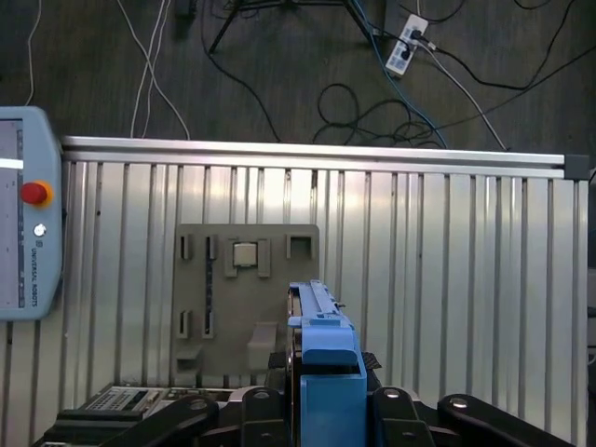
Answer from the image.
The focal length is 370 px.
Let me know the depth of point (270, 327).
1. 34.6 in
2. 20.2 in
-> 2
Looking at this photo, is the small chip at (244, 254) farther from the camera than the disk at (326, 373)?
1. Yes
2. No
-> 1
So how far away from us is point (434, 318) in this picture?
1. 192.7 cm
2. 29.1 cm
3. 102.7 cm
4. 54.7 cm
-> 4
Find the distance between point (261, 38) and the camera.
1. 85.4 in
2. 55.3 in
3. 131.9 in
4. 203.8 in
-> 2
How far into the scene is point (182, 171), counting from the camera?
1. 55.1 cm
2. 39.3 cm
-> 1
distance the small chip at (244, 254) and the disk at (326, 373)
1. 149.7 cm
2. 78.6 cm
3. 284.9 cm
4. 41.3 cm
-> 4
